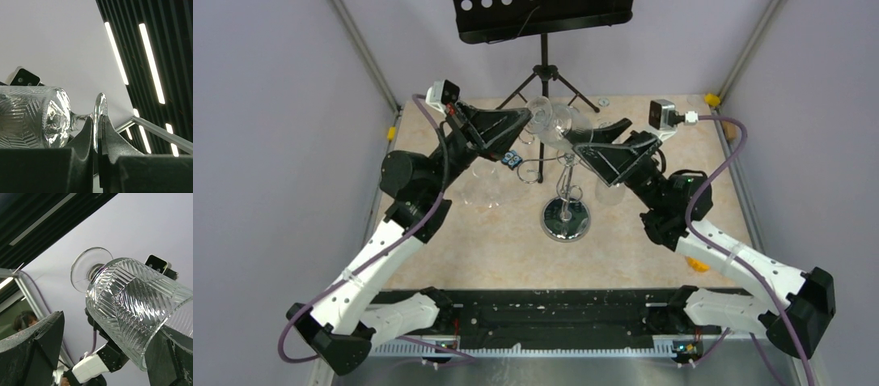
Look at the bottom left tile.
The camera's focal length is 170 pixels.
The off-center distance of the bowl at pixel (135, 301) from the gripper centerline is 0.024 metres right.
